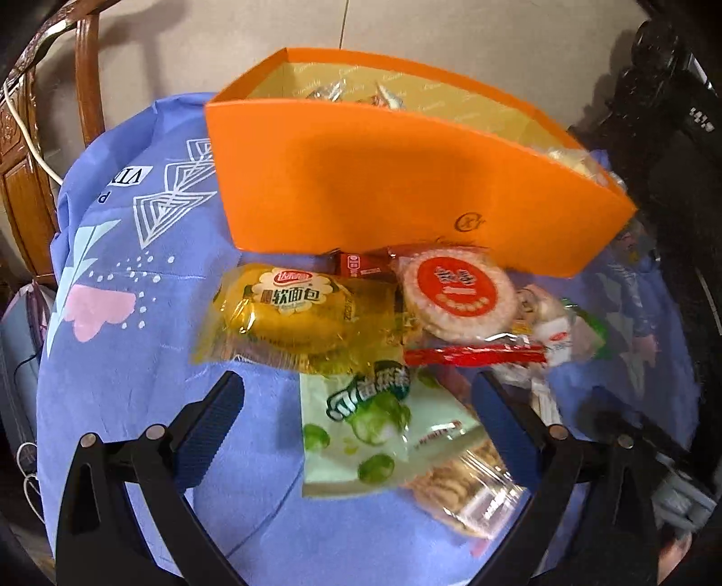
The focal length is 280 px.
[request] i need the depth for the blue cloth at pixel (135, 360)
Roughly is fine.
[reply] 14 cm
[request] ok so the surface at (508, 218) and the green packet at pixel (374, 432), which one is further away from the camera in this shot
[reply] The surface at (508, 218)
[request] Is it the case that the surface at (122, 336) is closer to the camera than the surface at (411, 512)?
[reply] Nope
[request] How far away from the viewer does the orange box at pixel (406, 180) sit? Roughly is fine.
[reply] 14 cm
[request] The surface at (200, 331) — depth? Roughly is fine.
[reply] 16 cm
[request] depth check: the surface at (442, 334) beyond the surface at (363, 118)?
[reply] Yep
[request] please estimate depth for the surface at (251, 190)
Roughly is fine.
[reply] 14 cm
